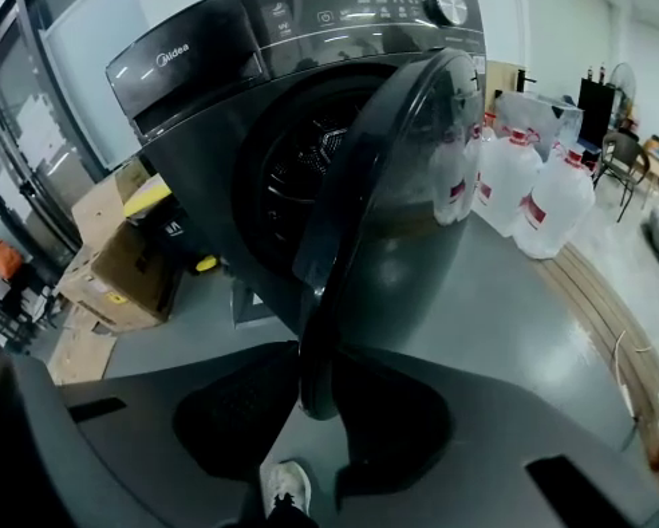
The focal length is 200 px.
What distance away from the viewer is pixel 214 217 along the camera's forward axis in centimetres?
30.8

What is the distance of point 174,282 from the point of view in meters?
0.997

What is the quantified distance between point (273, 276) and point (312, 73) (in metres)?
0.386

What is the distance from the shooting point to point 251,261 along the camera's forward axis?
1.309ft

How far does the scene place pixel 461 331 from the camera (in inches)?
23.46

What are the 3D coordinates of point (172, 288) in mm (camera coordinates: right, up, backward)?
(-879, -158, -959)

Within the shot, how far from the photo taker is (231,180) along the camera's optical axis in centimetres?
26.6

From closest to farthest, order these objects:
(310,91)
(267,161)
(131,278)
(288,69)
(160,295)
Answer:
(288,69)
(310,91)
(267,161)
(131,278)
(160,295)

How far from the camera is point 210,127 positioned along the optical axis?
20.4 centimetres

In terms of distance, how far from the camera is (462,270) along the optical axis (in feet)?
2.373

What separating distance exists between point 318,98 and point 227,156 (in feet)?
0.485

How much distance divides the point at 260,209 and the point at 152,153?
19.1 centimetres

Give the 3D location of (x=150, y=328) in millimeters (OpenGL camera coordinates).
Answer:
(-942, -372, -842)

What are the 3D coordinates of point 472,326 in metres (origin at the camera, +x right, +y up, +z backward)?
(0.473, -0.214, -0.594)

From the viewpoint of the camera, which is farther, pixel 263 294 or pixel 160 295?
pixel 160 295

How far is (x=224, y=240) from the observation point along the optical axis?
1.137ft

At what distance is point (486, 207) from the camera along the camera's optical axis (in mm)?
807

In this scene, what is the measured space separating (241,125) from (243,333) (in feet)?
2.474

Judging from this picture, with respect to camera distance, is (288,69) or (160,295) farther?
(160,295)

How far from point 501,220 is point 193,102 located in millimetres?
1160

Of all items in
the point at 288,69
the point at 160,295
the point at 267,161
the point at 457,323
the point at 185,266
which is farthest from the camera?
the point at 185,266

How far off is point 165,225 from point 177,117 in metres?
0.785
